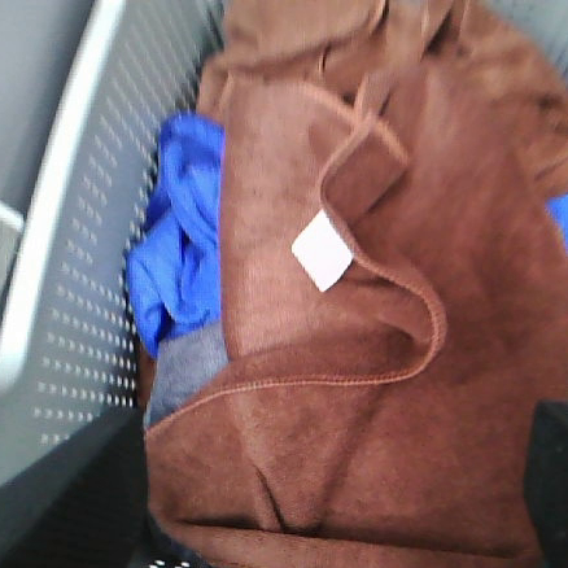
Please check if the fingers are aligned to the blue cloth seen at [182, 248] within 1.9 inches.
No
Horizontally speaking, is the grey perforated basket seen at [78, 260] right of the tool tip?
No
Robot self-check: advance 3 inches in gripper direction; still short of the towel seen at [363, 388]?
Yes
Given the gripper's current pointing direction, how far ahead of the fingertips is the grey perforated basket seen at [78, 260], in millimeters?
Around 173 millimeters
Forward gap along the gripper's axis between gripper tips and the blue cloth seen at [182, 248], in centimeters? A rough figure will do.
Around 24 centimeters
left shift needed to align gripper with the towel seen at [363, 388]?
No
